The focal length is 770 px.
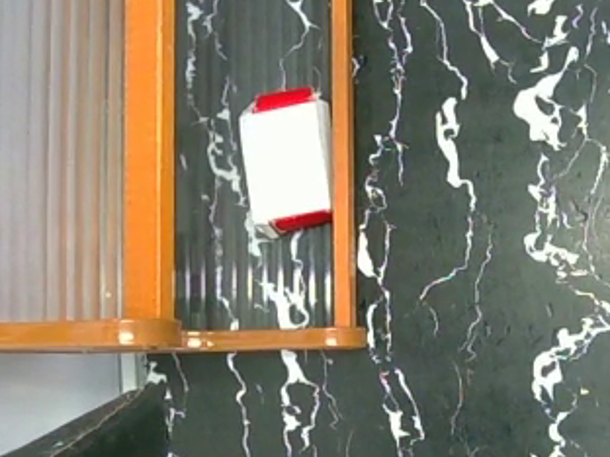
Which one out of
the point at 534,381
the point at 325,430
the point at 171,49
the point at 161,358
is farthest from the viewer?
the point at 161,358

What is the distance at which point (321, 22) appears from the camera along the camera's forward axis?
1.578ft

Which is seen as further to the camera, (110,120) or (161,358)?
(161,358)

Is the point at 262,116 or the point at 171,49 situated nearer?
the point at 171,49

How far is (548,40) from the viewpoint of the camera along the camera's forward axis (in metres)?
0.435

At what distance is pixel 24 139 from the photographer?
0.362m

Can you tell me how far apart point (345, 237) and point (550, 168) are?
0.122m

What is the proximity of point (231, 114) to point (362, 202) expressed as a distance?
0.102m

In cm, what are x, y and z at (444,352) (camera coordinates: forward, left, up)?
(43.2, -8.1, -7.1)

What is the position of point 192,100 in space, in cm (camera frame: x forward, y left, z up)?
(50.4, 6.9, 7.9)

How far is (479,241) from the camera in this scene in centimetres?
43.3

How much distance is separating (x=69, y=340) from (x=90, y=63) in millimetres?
125

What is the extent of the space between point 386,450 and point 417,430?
0.073ft

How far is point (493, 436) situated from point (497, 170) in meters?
0.151

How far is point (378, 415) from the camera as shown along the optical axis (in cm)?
44.0

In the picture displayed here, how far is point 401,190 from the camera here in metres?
0.452

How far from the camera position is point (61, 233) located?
13.75 inches

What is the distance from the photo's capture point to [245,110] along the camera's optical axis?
0.490m

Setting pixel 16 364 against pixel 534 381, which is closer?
pixel 534 381

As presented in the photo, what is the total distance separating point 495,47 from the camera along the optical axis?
0.445m

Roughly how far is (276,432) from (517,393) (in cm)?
14.7

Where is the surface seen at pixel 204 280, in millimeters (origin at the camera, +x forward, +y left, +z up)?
(486, 61, -33)

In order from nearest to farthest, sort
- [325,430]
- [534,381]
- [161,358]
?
[534,381] < [325,430] < [161,358]
